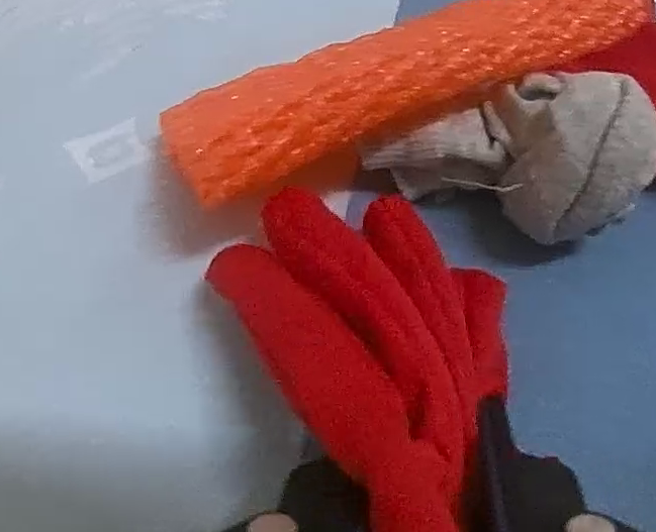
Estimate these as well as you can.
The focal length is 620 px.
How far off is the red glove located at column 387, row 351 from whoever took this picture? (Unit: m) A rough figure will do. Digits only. 0.11
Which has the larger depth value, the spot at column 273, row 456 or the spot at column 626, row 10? spot at column 626, row 10
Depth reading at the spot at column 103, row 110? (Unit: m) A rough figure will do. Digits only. 0.20
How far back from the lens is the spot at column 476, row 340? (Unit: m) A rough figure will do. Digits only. 0.12
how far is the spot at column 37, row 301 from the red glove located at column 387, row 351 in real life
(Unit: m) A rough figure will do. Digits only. 0.09
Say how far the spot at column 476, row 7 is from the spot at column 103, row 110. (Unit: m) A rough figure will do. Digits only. 0.13
